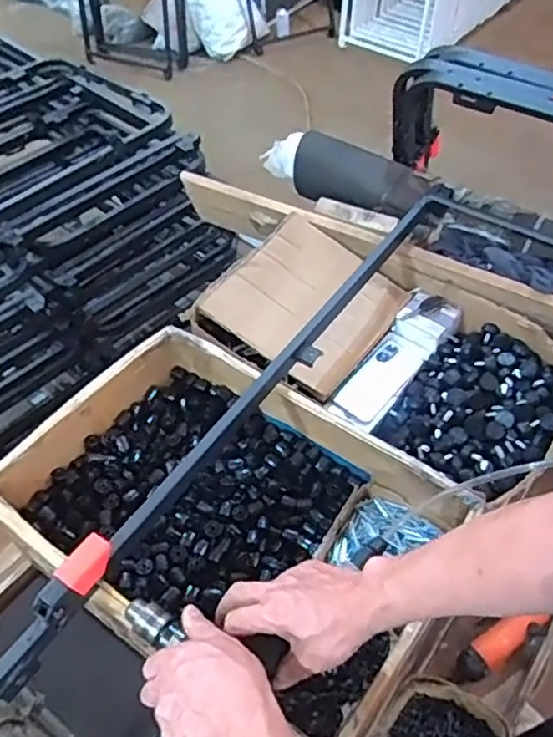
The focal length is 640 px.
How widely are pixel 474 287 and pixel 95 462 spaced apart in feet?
2.07

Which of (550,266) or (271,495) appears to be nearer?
(271,495)

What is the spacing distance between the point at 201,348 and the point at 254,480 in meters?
0.20

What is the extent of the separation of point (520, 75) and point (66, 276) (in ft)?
3.29

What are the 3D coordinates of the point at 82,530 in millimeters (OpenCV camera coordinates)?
(-247, 207, 856)

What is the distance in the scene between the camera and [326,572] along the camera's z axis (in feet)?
2.06

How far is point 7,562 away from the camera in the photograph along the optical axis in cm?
98.4

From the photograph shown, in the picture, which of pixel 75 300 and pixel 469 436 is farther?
pixel 75 300

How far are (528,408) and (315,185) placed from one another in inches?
24.68

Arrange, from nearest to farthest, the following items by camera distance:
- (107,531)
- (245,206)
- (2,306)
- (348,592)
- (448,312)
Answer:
(348,592), (107,531), (448,312), (245,206), (2,306)

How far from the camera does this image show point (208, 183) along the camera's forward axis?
1.20m

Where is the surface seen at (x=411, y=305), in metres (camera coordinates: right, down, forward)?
(0.224, -0.105, 1.051)

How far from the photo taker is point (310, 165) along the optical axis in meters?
1.28

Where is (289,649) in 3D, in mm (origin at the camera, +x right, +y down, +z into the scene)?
(13, 266, 616)

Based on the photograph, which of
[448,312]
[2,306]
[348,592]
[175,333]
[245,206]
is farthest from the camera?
[2,306]

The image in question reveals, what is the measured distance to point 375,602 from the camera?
1.864 ft

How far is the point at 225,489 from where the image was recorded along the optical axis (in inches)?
35.66

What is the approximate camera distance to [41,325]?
1514 millimetres

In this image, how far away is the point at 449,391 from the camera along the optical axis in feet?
3.08

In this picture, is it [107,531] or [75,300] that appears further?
[75,300]

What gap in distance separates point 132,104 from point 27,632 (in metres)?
1.38

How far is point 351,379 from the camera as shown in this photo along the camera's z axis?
99.4cm

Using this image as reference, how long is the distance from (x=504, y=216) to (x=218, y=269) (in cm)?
100.3
